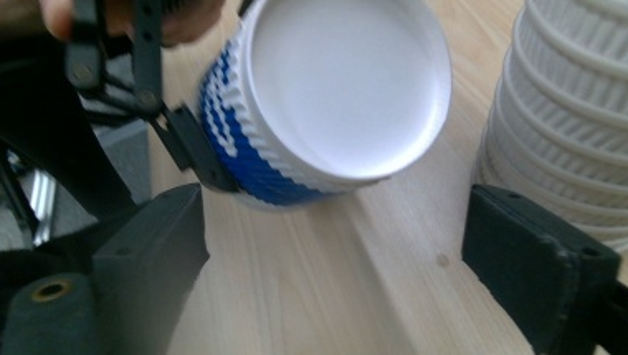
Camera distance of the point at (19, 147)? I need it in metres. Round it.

It's roughly 0.36 metres from the lens.

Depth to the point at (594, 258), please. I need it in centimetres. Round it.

Approximately 6 centimetres.

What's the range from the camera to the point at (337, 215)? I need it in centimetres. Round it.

The point at (337, 215) sits about 20 centimetres away.

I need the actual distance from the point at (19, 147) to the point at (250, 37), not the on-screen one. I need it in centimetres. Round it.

Around 40 centimetres.

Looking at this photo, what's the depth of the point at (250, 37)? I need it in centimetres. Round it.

The depth is 8 centimetres.

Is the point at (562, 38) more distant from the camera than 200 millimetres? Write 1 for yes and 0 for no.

0

